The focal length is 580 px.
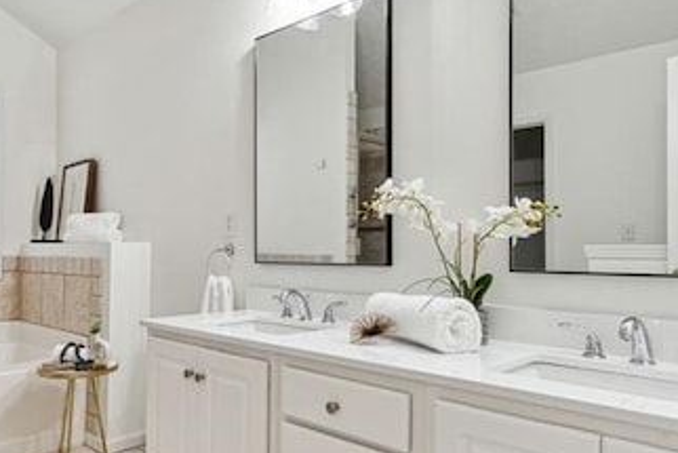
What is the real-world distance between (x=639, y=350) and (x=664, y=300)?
0.17 metres

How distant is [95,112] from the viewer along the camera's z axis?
3615mm

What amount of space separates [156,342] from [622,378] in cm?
150

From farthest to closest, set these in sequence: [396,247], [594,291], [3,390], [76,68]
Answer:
[76,68], [3,390], [396,247], [594,291]

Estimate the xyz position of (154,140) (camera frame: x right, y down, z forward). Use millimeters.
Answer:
(-1061, -490, 3204)

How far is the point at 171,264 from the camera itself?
307 centimetres

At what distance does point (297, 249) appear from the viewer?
251 cm

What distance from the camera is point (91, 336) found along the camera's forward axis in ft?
9.23

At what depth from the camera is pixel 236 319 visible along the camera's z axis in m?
2.37

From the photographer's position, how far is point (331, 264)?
7.85ft

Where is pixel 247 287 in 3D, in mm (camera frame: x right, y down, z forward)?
(-441, 290, 2678)

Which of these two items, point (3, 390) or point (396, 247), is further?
point (3, 390)

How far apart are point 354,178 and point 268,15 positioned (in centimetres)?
91

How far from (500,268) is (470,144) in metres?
0.43

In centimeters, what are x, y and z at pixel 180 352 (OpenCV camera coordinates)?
(-58, 46, 202)

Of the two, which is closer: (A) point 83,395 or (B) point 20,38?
(A) point 83,395

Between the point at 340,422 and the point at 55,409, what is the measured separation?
2103mm

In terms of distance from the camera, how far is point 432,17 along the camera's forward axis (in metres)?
2.15

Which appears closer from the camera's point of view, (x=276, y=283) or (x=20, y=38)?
(x=276, y=283)

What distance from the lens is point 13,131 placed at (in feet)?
12.4

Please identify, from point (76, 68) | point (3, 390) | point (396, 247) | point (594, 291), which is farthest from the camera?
point (76, 68)

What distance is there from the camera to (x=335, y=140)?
2409mm

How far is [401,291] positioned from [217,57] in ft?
5.04
